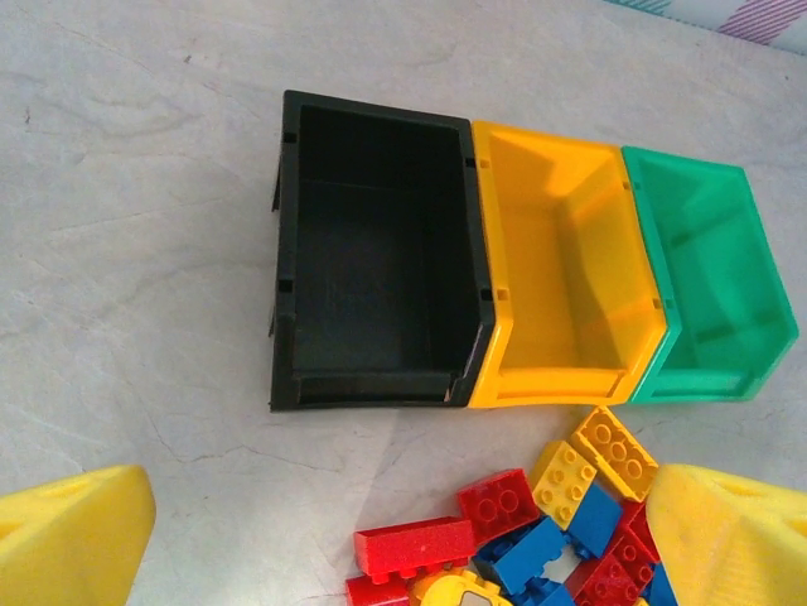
Say how far the tool tip is from the black bin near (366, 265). I need it in centimeters.
Close to 26.7 cm.
